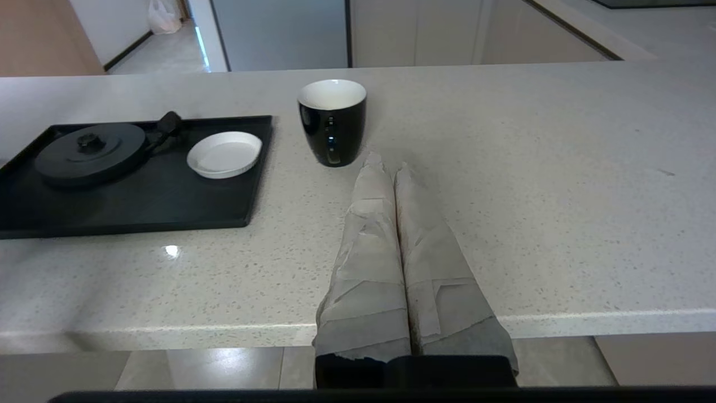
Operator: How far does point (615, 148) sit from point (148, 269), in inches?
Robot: Just about 25.1 inches.
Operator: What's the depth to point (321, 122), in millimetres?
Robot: The camera is 446 millimetres from point (321, 122).
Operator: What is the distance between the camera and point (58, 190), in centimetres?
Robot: The depth is 46.5 centimetres.
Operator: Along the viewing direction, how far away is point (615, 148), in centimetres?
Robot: The camera is 52.4 centimetres from point (615, 148).
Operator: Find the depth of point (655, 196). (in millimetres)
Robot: Its depth is about 452 millimetres.
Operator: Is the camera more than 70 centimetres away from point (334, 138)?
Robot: no
